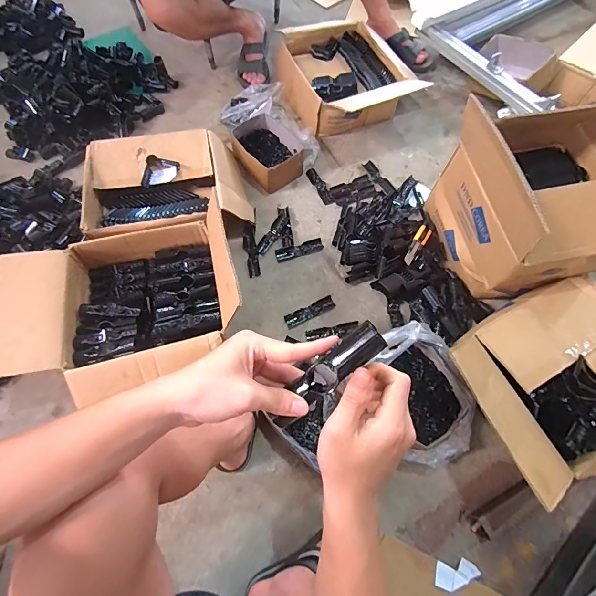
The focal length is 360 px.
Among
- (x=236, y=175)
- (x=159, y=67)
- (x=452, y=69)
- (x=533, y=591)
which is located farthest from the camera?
(x=452, y=69)

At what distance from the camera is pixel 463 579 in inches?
27.84

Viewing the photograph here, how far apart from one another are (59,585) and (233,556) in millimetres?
458

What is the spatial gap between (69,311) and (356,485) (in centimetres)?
67.8

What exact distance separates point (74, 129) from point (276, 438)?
3.446 feet

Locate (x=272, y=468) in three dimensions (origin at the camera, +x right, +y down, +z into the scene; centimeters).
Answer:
(-5.4, 34.5, 76.8)

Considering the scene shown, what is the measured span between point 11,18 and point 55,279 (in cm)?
117.7

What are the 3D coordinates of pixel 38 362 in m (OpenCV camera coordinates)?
(-0.495, 0.121, 0.678)

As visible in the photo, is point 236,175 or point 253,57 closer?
point 236,175

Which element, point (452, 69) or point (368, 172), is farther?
point (452, 69)

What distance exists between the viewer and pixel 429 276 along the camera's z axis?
0.90m

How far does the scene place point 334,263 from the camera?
0.95 meters

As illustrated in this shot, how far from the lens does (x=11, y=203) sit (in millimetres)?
899

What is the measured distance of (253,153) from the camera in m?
1.04

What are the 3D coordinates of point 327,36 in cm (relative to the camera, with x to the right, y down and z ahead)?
(9.7, -87.2, 114.4)

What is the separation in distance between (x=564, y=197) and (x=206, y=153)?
78.5 cm

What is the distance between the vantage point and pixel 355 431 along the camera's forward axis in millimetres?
333

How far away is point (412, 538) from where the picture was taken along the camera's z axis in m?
0.74

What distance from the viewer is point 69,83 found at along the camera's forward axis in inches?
39.18

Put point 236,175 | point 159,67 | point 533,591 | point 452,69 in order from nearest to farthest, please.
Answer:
point 533,591 → point 236,175 → point 159,67 → point 452,69

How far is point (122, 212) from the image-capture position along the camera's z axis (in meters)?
0.91

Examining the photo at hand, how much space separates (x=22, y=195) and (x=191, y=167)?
45.7 centimetres
